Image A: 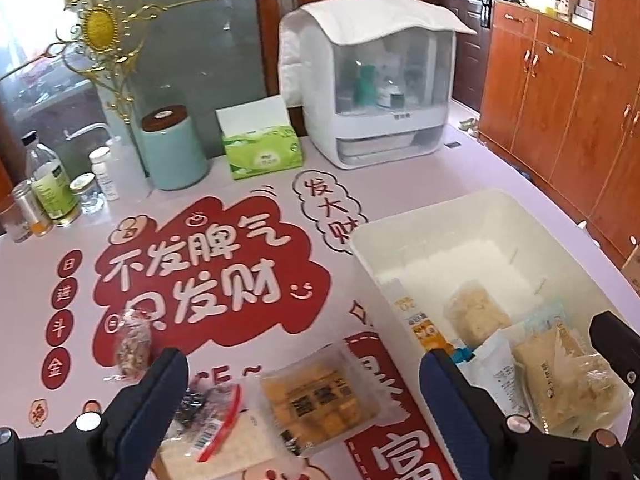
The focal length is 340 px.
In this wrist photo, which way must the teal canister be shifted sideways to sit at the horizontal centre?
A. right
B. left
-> A
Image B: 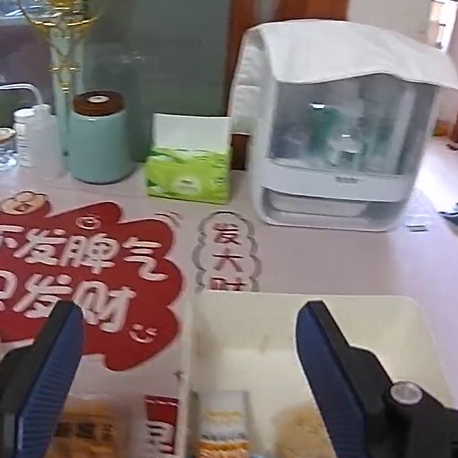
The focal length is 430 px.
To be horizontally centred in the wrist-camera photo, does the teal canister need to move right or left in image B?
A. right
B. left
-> A
